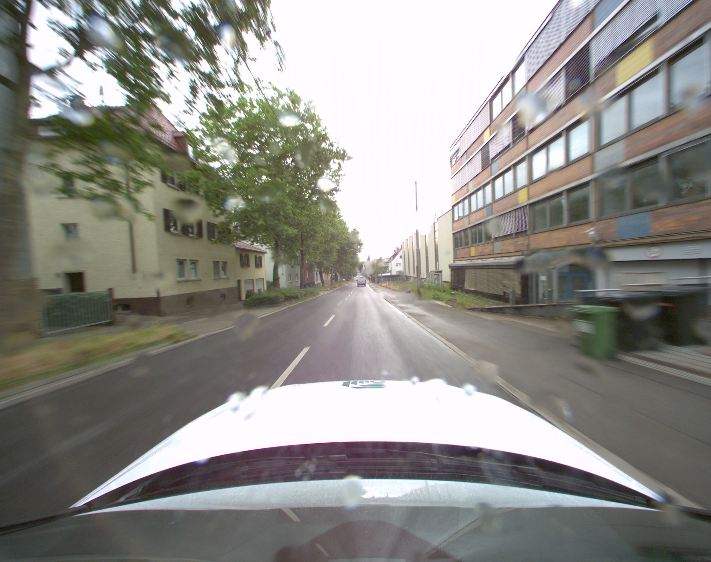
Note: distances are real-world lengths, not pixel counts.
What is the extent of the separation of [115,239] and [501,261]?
25521 millimetres

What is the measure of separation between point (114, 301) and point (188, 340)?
8911 millimetres

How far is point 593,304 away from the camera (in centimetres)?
492

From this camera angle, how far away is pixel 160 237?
1538 centimetres

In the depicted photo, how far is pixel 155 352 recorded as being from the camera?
5799 mm

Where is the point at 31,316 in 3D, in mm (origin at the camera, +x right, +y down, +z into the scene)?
(-11369, 1261, 9190)

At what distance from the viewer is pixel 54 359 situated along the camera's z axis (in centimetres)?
456

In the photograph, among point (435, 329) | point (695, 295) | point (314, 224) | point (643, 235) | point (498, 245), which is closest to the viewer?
point (695, 295)

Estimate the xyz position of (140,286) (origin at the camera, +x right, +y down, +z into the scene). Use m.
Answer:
(-12.56, 0.39, 15.20)

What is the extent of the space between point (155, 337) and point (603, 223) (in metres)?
18.2

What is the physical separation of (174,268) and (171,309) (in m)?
2.52

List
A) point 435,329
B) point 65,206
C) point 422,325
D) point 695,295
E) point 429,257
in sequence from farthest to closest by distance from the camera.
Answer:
point 429,257 → point 65,206 → point 422,325 → point 435,329 → point 695,295

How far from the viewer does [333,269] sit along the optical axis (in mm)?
59958

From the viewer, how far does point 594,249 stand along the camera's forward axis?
13215 millimetres

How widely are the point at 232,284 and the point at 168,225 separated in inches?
343

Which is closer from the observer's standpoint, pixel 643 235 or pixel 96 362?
pixel 96 362

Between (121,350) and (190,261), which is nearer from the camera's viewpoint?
(121,350)

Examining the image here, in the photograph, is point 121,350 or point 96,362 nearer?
point 96,362

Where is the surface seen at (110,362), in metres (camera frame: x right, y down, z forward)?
(-4.70, 1.53, 5.01)

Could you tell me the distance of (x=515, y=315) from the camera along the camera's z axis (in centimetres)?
1288

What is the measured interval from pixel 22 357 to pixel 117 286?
533 inches

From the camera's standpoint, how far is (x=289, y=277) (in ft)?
142

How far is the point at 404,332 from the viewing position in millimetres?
7943
